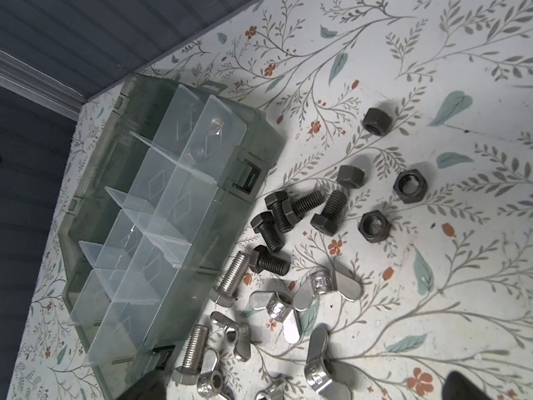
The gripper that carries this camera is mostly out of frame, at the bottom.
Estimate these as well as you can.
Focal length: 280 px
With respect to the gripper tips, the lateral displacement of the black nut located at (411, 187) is 8 centimetres to the right.
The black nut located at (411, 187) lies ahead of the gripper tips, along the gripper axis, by 14 centimetres.
